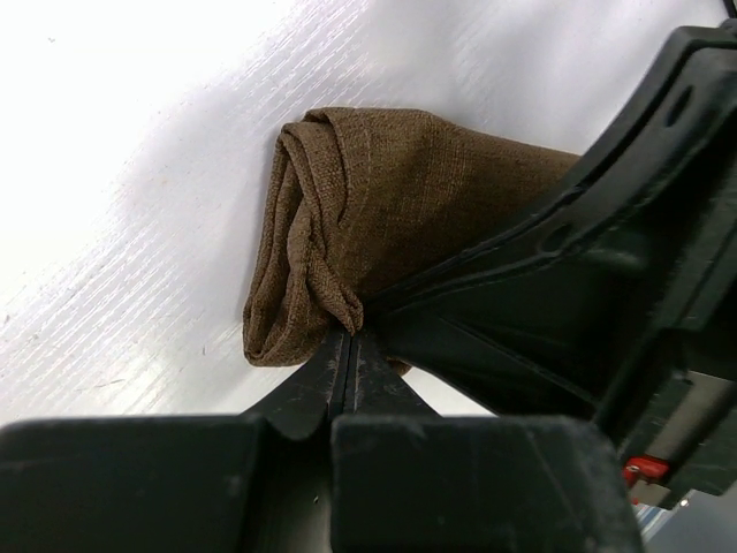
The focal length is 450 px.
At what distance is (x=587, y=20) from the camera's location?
6.67 inches

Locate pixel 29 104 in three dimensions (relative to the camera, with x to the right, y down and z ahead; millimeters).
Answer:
(-88, -46, 114)

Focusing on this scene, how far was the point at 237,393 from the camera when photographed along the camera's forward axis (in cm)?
16.8

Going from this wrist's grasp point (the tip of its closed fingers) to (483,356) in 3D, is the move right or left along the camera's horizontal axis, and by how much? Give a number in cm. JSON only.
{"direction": "right", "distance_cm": 3.7}

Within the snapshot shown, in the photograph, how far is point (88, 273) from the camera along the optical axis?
13.4 centimetres

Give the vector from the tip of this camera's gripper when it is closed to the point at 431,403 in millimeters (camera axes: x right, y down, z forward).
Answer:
(34, 41, 65)

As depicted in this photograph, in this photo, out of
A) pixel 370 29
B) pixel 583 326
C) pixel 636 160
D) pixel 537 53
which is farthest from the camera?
pixel 537 53

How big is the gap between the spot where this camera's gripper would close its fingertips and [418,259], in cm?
3.5

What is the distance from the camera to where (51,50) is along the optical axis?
0.112 metres

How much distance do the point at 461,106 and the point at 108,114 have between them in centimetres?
11.3

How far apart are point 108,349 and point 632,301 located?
0.496 feet

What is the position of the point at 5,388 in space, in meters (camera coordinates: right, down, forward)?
(-0.112, 0.032, 0.136)

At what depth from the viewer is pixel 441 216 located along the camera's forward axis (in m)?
0.156

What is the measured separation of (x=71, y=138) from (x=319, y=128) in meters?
0.067

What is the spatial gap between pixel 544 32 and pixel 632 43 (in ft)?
0.153

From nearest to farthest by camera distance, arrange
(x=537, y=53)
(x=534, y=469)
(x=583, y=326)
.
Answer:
(x=534, y=469) < (x=583, y=326) < (x=537, y=53)

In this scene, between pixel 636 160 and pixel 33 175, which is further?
pixel 33 175

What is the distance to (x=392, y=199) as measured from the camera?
147mm

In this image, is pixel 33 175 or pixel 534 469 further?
pixel 33 175

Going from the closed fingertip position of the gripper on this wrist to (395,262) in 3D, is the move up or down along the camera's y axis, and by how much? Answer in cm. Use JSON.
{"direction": "up", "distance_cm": 2.3}

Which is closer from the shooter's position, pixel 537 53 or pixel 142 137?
pixel 142 137

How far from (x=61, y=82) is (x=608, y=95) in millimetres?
194

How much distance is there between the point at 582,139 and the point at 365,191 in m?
0.109

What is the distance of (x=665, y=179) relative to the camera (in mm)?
77

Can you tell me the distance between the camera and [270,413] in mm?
76

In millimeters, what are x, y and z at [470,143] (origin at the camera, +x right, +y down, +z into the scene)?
(33, -47, 152)

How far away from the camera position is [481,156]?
6.05 inches
